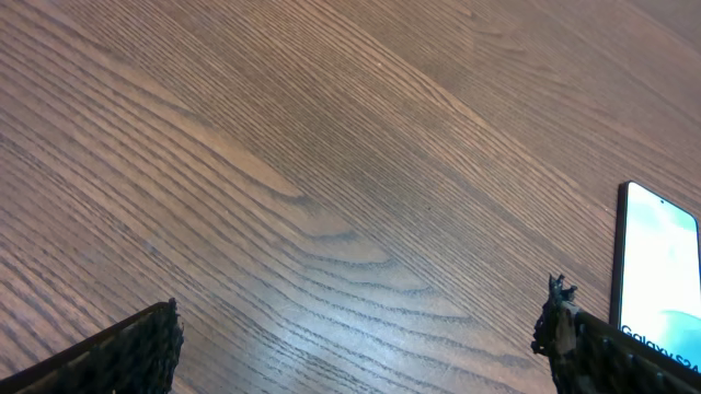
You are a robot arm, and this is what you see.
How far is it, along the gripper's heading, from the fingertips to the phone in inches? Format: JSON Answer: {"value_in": 5.8}
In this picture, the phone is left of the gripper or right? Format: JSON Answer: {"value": "right"}
